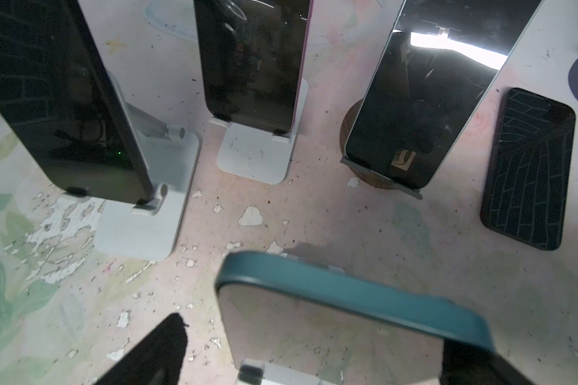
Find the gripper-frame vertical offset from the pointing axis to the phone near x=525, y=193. down 3.8 cm
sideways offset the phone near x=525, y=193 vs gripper right 21.4 cm
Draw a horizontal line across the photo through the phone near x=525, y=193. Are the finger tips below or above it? below
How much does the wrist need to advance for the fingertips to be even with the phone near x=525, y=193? approximately 15.3 cm
